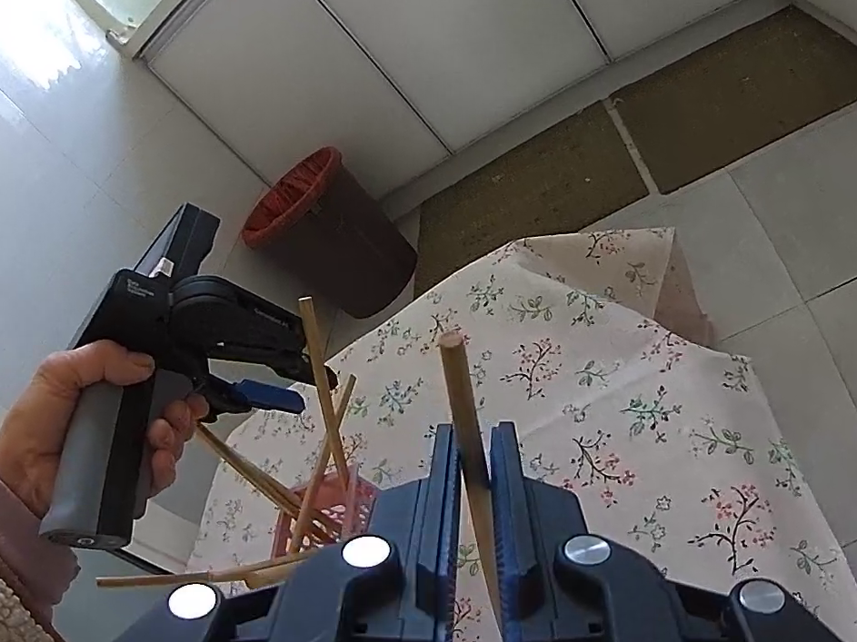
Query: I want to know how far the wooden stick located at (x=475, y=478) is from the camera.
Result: Roughly 11.8 centimetres from the viewpoint.
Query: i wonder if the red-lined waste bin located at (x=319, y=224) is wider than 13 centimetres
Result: yes
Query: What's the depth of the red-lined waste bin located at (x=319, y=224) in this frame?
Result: I'd estimate 100.1 centimetres.
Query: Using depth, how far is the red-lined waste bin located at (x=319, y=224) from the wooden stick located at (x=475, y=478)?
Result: The distance is about 94.8 centimetres.
